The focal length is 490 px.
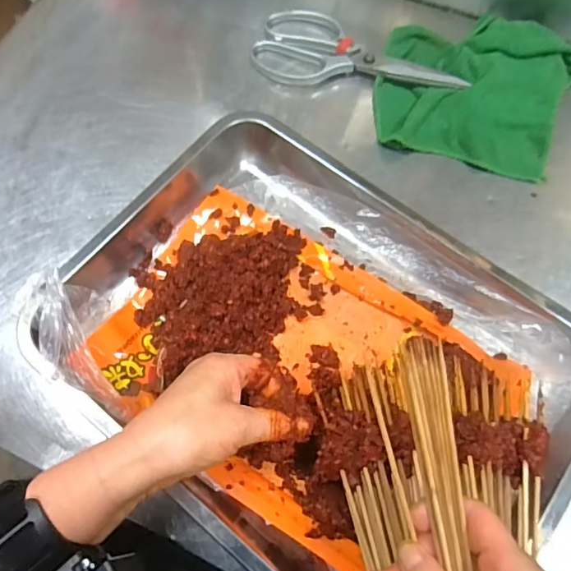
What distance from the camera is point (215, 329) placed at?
0.394 metres

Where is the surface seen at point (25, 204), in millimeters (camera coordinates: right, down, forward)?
(-250, -77, 460)

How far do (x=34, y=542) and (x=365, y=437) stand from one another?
7.73 inches

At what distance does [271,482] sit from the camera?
0.373 meters

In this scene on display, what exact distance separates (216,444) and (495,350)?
26.1cm

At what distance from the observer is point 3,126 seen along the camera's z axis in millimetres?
487

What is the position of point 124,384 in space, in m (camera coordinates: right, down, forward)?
(-0.126, 0.077, 0.381)

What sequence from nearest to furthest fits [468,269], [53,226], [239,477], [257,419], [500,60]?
[257,419], [239,477], [468,269], [53,226], [500,60]

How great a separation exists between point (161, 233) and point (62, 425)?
7.08 inches

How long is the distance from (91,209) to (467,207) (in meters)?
0.359

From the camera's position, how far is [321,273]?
0.437 metres

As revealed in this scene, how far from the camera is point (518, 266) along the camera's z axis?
1.503 ft

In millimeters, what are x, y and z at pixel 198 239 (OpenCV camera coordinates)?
(-77, -40, 429)

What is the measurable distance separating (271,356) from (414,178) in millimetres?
229

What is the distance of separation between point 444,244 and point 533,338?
10.2cm

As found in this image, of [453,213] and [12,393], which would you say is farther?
[453,213]

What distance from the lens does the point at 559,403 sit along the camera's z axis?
402 mm

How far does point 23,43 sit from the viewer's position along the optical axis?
532mm

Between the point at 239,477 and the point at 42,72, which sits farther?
the point at 42,72

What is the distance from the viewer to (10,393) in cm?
39.8

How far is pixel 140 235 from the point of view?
0.448m

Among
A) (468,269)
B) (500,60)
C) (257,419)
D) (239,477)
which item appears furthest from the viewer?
(500,60)

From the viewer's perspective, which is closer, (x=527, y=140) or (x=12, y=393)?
(x=12, y=393)
